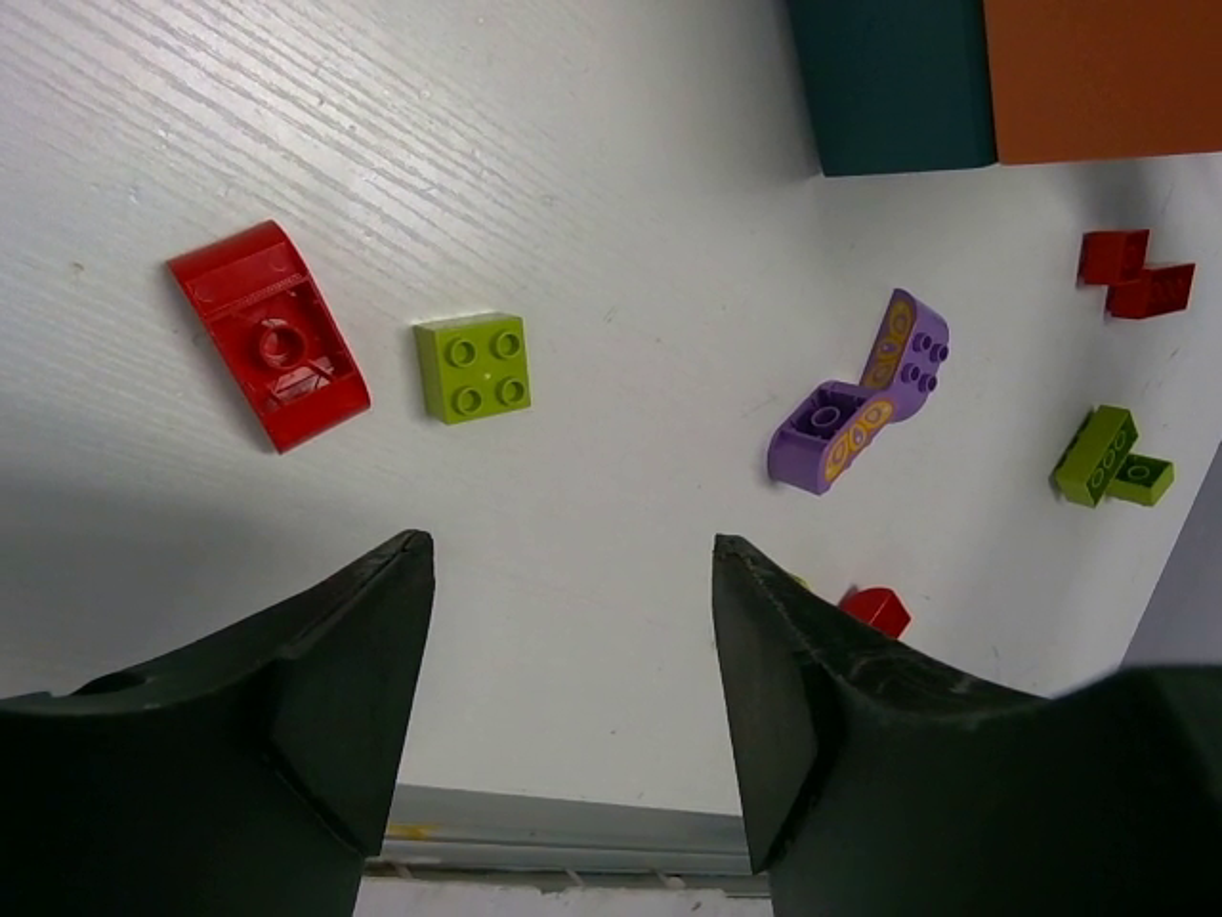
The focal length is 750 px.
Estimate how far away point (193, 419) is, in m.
0.224
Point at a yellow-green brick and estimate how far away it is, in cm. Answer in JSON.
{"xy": [474, 367], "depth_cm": 24.7}
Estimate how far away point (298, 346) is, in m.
0.219
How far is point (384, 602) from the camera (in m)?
0.115
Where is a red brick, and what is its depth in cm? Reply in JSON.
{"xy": [268, 358], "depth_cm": 21.2}
